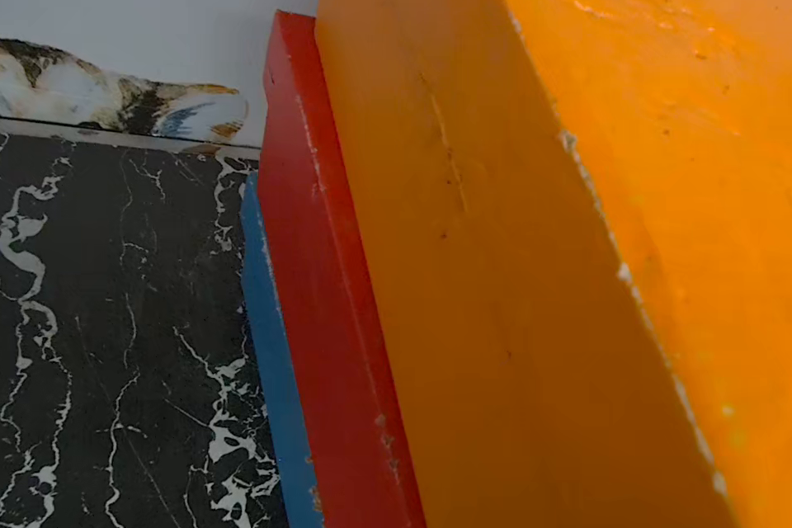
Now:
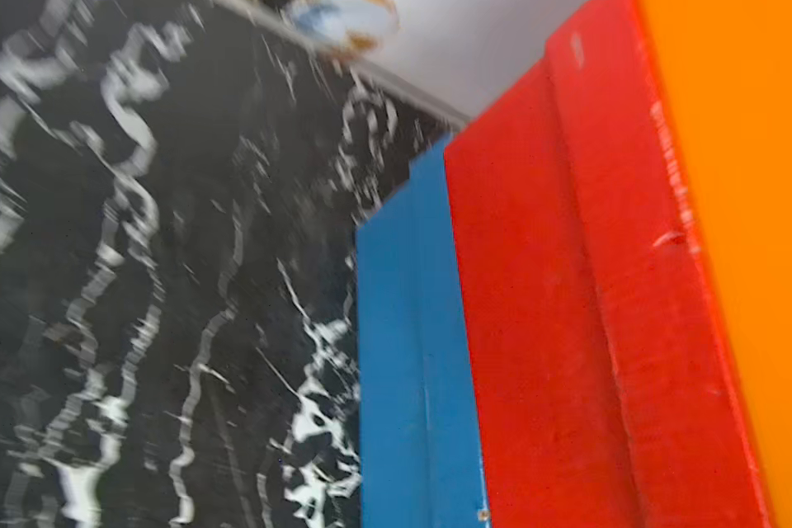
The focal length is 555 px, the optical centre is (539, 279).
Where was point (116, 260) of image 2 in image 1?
[29, 365]
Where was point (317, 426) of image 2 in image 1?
[231, 446]
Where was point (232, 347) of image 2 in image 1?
[142, 404]
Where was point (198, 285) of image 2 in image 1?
[103, 364]
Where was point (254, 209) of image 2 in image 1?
[143, 293]
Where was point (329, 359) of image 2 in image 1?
[233, 391]
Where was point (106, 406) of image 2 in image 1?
[41, 474]
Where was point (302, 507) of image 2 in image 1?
[228, 512]
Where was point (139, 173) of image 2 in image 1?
[34, 294]
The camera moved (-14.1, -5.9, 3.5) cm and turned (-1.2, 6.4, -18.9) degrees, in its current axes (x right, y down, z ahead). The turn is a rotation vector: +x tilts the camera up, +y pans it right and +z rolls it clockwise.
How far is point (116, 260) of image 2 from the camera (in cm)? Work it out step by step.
Match in image 1: (29, 365)
Lens distortion: small
Corrected for the turn = (29, 365) rotated by (1.2, -6.4, 18.9) degrees = (-97, 162)
Shift in x = -97 − 116 = -213 px
Pixels from centre = -97 − 539 = -636 px
Depth = (focal length × move right − pixels from centre × move ahead) ÷ shift = (555 × (-14.1) − (-636) × 3.5) ÷ (-213) = (-7825.5 − (-2226)) ÷ (-213) = -5599.5 ÷ (-213) = 26.3 cm
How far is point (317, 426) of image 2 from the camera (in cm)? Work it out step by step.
Match in image 1: (231, 446)
Lens distortion: small, but non-square pixels can throw off triangulation
Depth by eye ≈ 30.8 cm
